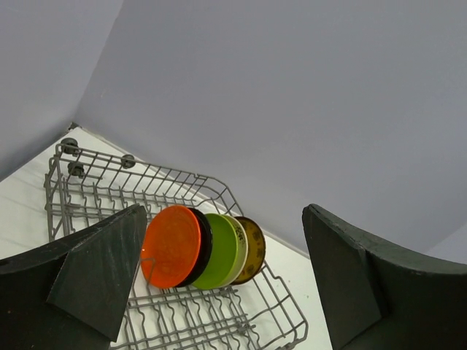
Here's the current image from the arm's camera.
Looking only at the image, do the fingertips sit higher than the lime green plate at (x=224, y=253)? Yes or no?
Yes.
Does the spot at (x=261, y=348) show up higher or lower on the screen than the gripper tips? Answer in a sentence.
The spot at (x=261, y=348) is lower in the image.
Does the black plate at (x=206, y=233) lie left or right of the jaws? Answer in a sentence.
In the photo, the black plate at (x=206, y=233) is found to the left of the gripper.
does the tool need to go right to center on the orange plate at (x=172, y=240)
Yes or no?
No
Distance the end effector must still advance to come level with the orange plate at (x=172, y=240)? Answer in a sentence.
Depth-wise, along the approach, the orange plate at (x=172, y=240) lies in front of the fingers by 0.160 m.
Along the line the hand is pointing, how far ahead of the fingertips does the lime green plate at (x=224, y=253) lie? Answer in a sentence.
Measured along the approach axis, the fingertips are short of the lime green plate at (x=224, y=253) by 0.152 m.
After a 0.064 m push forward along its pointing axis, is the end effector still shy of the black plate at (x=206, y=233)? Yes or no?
Yes
